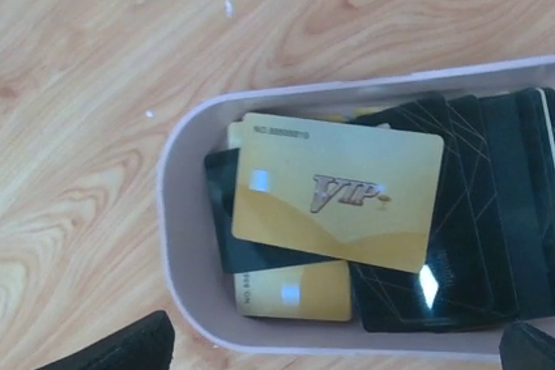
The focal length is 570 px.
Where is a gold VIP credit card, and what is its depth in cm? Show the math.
Position in the image: (336, 188)
Opposite edges: (238, 173), (433, 205)
Span in the image = sqrt((433 - 238)**2 + (205 - 173)**2) = 198 px
Real span ~ 8.4 cm
Depth = focal length * real span / span in the image = 570 * 8.4 / 198 = 24.2 cm
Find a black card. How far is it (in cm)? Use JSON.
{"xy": [247, 256], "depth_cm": 24.9}
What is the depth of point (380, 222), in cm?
22.6
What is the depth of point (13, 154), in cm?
30.9
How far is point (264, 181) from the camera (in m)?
0.24
